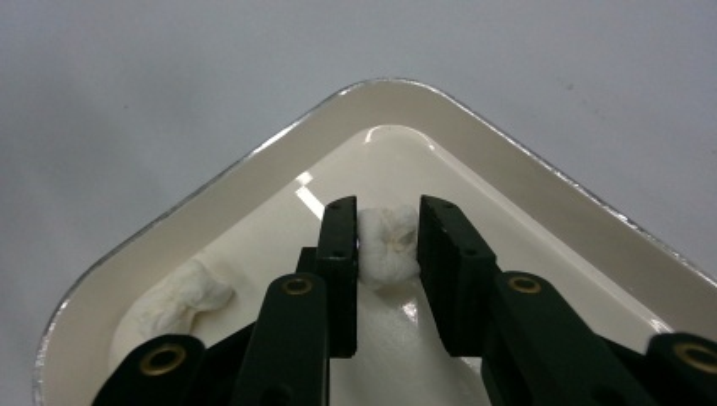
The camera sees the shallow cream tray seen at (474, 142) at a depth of 0.127 meters.
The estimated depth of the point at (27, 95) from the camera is 0.182 meters.
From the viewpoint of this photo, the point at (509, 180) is 0.122 meters away.
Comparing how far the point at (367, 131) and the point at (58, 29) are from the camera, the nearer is the point at (367, 131).
